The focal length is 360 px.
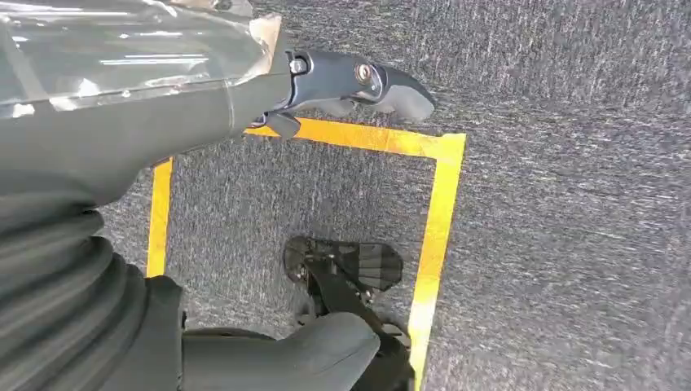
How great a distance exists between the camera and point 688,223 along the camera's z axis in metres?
0.19

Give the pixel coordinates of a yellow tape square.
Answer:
(441, 204)
